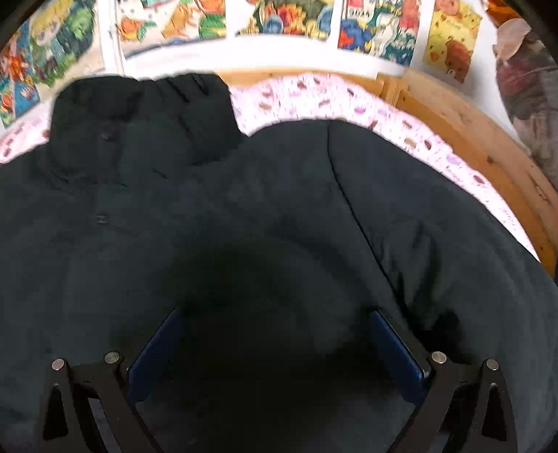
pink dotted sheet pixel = <315, 98>
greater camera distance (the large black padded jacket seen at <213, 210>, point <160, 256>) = large black padded jacket seen at <213, 210>
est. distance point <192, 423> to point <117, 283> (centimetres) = 10.7
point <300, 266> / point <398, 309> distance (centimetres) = 6.2
